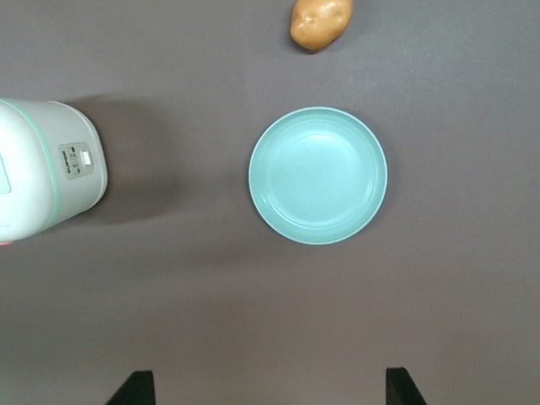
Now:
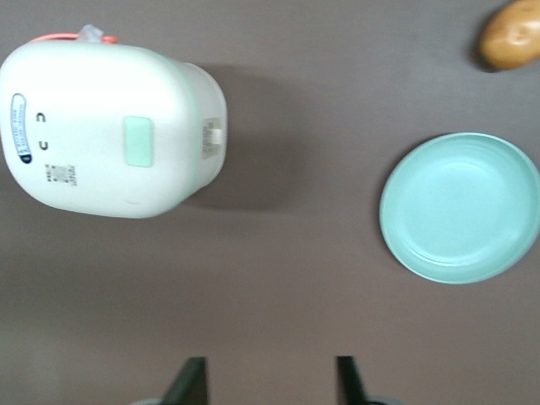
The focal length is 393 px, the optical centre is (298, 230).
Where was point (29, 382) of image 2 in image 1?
out of view
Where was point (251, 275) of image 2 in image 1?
[162, 276]
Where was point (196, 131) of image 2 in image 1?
[48, 155]
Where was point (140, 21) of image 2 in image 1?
[7, 74]
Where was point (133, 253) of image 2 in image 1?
[55, 279]
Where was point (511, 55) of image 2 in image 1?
[310, 36]
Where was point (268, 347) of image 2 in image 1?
[195, 339]
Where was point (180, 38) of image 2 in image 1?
[44, 81]
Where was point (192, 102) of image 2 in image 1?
[37, 131]
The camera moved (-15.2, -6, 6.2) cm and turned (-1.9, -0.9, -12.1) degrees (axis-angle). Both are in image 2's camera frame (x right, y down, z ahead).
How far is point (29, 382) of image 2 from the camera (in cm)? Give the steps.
Match in image 1: out of view, so can't triangulate
Estimated depth ≈ 69.7 cm
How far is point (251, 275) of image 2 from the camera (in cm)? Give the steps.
Match in image 1: (162, 276)
Lens distortion: small
With the camera's turn undone = (162, 276) rotated by (1.9, 0.9, 12.1) degrees = (164, 234)
Shift in x = 164 - 251 = -87 px
Pixels from centre = 164 - 298 = -134 px
Depth = (focal length × move right - pixels from centre × move ahead) / shift = (393 × (-15.2) - (-134) × 6.2) / (-87) = (-5973.6 - (-830.8)) / (-87) = -5142.8 / (-87) = 59.1 cm
